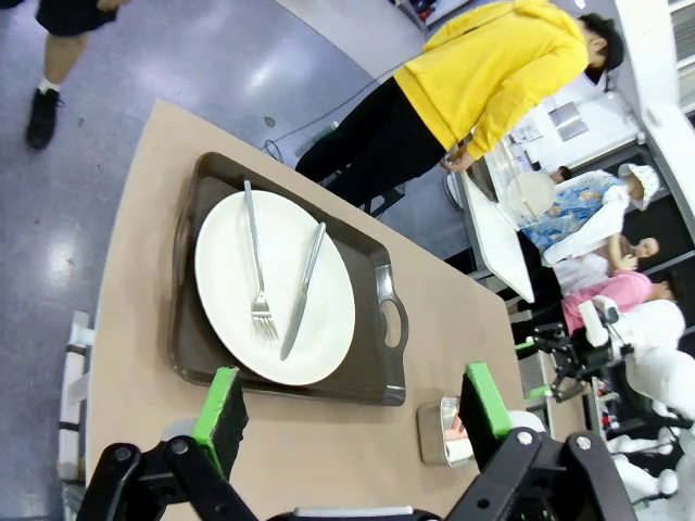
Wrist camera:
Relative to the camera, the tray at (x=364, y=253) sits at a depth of 68 cm.
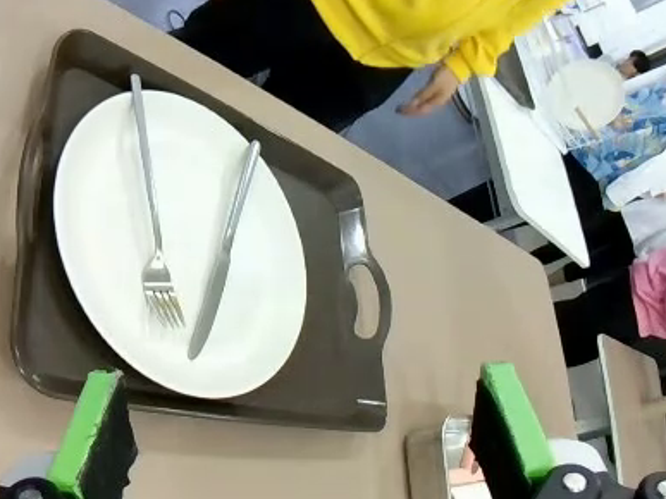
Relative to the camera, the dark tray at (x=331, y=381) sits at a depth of 60 cm.
